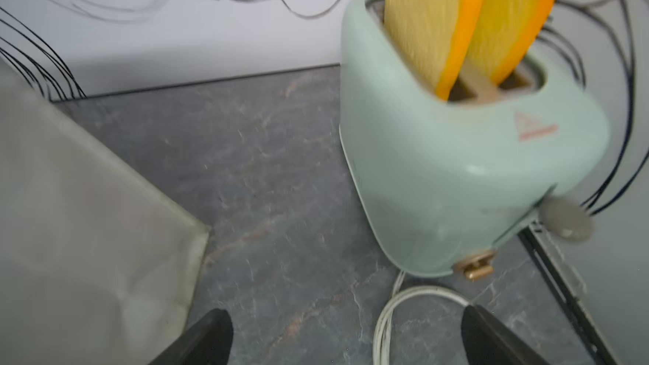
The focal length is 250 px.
Q1. distance camera the mint-green toaster near (459, 169)
Report lengths in cm. Just the number.
A1. 13.3

Q2. side-to-side offset of the mint-green toaster near (459, 169) from fingertips
Report lengths in cm. Just the number. Count right as positive.
A2. 5.9

